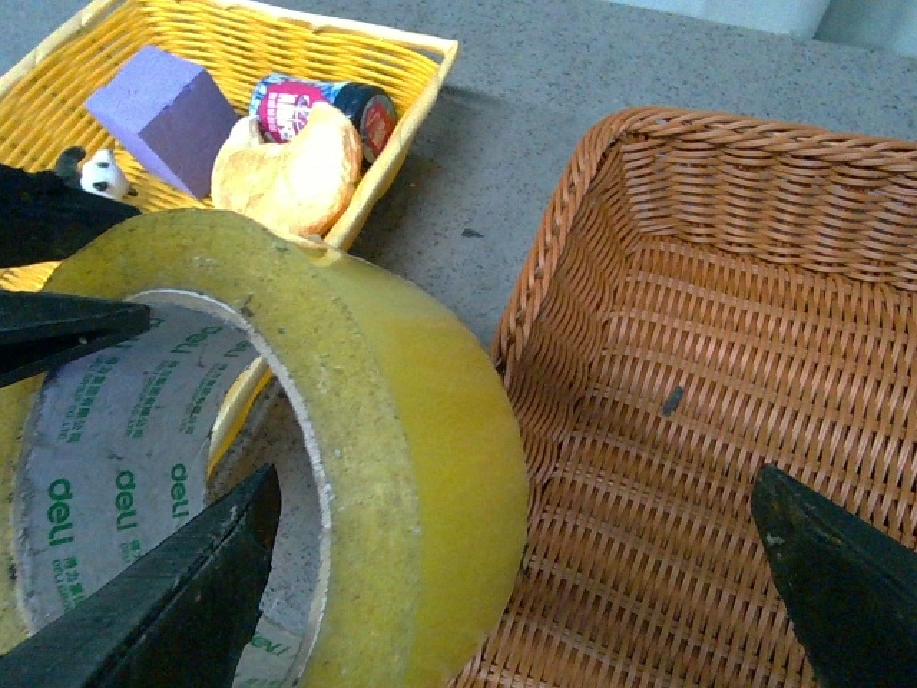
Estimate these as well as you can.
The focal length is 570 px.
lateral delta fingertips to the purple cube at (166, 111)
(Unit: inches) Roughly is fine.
7 inches left
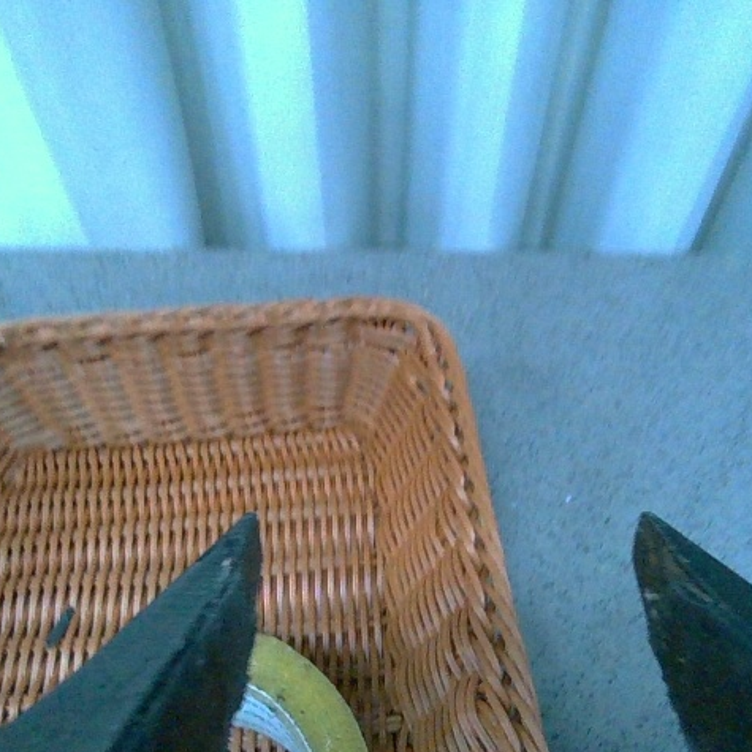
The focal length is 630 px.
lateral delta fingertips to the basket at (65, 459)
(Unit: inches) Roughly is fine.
6 inches left
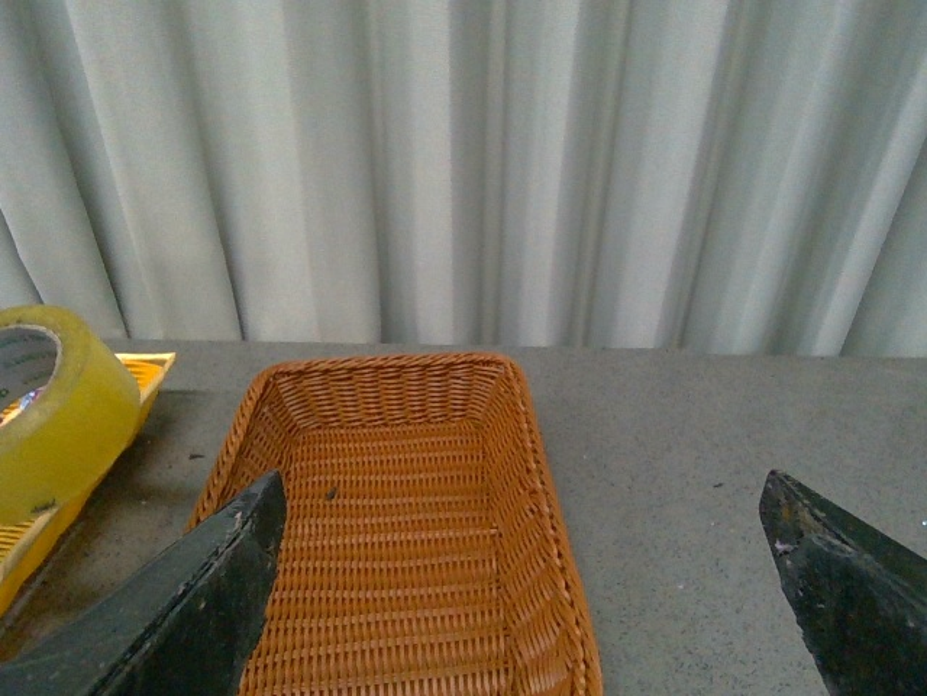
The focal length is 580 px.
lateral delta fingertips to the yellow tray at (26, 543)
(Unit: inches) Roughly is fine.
11 inches left
